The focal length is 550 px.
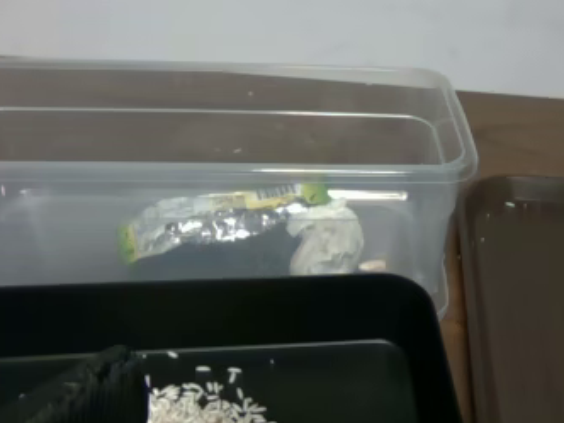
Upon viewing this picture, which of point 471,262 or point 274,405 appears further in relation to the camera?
point 471,262

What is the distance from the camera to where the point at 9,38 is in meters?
0.675

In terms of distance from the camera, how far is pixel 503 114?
522 mm

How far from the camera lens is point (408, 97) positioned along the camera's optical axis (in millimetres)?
365

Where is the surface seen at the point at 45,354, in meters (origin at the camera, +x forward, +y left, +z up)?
(0.313, 0.118, -0.072)

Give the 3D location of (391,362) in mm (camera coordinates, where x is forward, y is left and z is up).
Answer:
(290, -58, -80)

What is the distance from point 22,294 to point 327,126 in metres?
0.206

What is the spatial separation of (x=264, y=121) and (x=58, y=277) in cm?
15.9

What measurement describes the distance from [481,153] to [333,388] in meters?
0.271

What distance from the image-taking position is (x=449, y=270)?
34.0cm

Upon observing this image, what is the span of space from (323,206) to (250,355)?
88 millimetres

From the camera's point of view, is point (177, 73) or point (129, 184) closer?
point (129, 184)

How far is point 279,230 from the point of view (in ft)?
0.975

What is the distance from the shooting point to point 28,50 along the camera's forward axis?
0.678 m

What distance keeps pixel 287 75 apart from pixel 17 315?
8.16 inches

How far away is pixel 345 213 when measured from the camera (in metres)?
0.284

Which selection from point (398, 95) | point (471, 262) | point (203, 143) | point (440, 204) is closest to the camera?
point (440, 204)

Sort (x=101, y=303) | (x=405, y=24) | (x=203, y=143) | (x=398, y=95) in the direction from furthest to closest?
(x=405, y=24) > (x=203, y=143) > (x=398, y=95) > (x=101, y=303)

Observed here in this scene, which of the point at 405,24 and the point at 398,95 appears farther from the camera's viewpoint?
the point at 405,24

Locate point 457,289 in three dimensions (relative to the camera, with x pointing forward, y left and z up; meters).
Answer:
(0.327, -0.107, -0.048)

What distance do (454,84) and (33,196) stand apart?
1.405 ft

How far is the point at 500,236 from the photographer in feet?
1.195

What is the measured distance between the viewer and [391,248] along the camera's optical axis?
0.988ft
